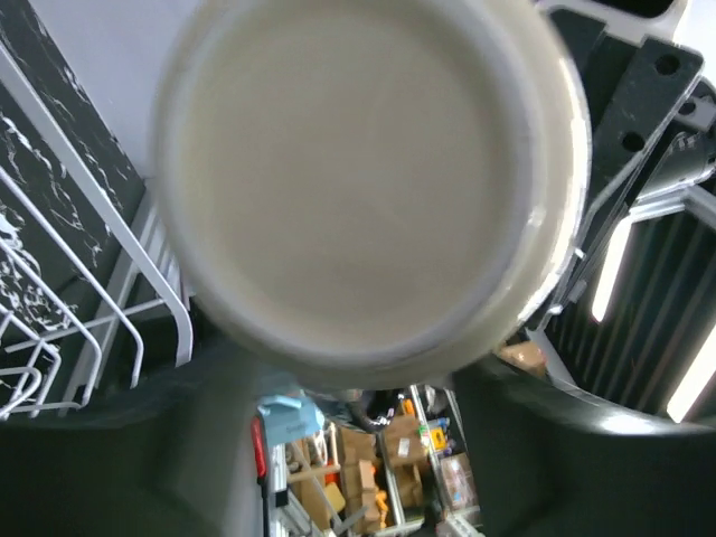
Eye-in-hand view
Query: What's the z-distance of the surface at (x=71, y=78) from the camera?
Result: 469 mm.
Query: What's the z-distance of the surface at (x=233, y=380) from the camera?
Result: 112 mm.
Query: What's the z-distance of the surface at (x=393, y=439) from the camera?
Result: 3753 mm.
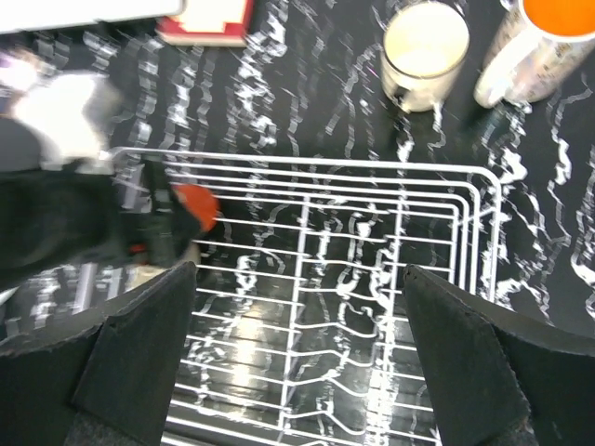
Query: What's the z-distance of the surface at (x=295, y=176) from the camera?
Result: 475 mm.
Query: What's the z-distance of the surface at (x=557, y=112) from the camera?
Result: 424 mm.
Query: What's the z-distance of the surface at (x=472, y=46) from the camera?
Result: 456 mm.
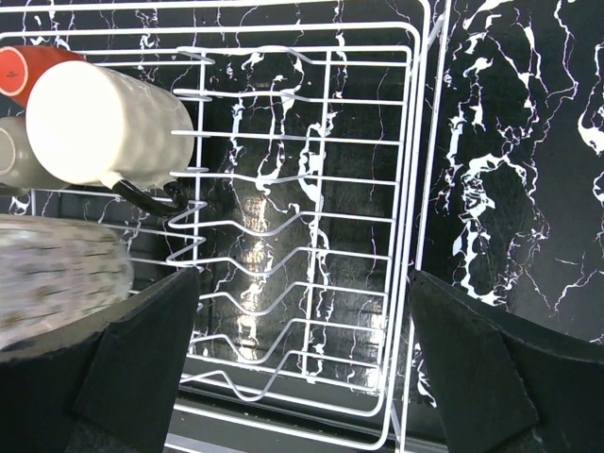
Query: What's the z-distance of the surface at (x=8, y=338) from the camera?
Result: 219 mm.
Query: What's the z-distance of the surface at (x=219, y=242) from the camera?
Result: 349 mm.
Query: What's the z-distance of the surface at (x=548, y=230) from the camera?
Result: 286 mm.
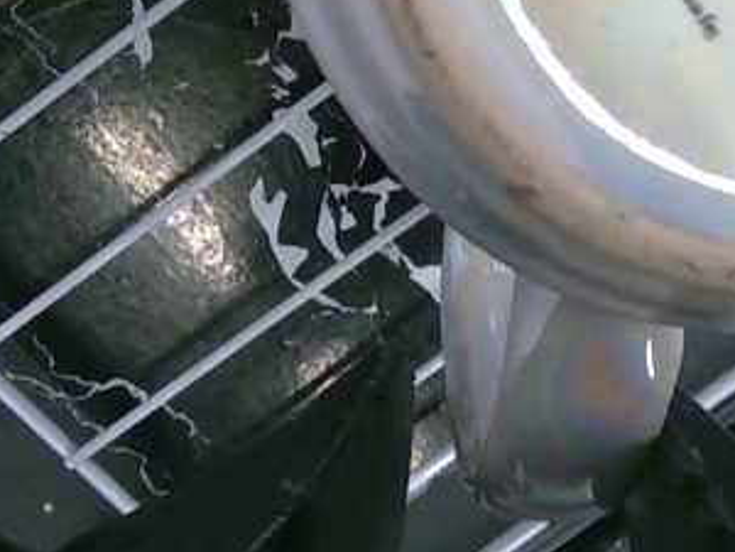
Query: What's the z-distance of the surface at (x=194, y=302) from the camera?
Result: 221 mm.
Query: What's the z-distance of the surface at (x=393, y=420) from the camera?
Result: 123 mm.
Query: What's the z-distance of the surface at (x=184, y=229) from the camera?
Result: 216 mm.
